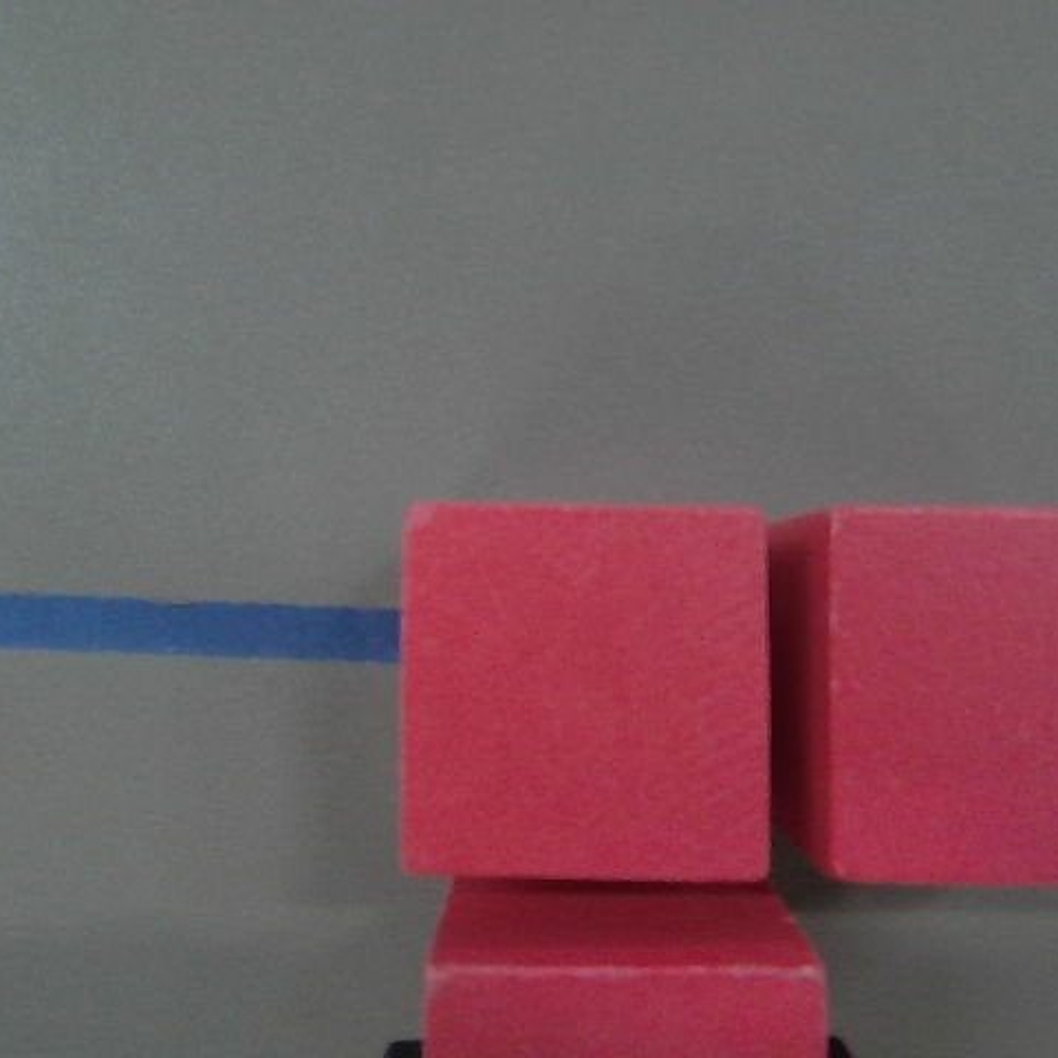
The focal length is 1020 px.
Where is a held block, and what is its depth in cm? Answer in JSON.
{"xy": [620, 981], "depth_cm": 12.7}
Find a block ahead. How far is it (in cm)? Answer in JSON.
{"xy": [587, 688], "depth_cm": 13.7}
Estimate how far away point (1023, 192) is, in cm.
19.3
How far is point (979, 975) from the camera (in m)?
0.188
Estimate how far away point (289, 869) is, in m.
0.186
